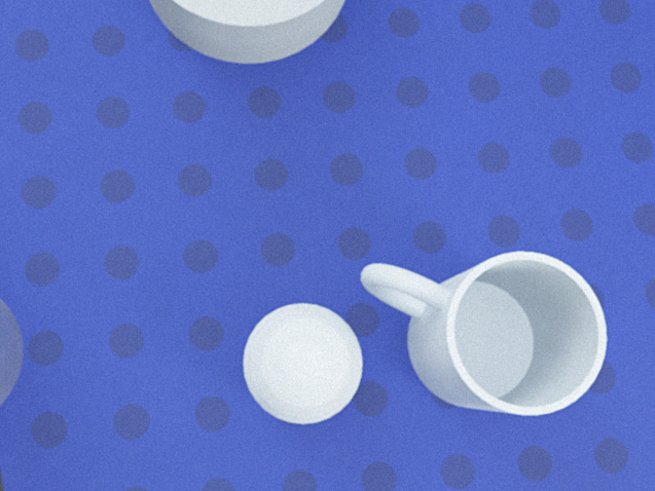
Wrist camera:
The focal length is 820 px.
What is the depth value of the ball at x=302, y=364? Answer: 36.5 centimetres
Tell me the distance from the camera to the mug at x=500, y=332. Answer: 43.0 centimetres
Find the distance between the spot at pixel x=434, y=190 and the spot at pixel x=545, y=134. Answer: 7.1 centimetres
Camera-to-spot at pixel x=434, y=190 range? Answer: 44.3 centimetres
Is the spot at pixel x=133, y=459 more distant from the camera than 90 centimetres? Answer: no
Tell me the distance from the camera to the spot at pixel x=315, y=408. Answer: 37.1 centimetres
what depth is the spot at pixel x=198, y=28 at Answer: 41.1 centimetres
Between the mug at x=500, y=332 and the ball at x=302, y=364, how far is it? Answer: 12.0 centimetres
